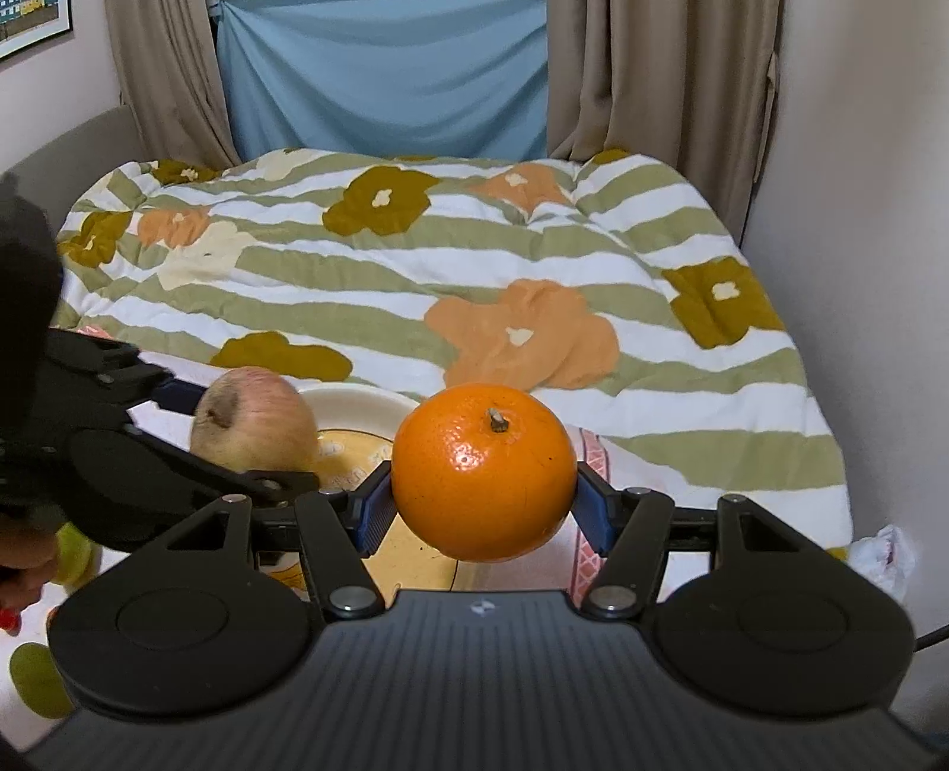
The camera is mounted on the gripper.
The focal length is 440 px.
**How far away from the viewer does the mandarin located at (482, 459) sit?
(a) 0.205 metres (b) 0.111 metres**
b

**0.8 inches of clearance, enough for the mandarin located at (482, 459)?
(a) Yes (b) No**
b

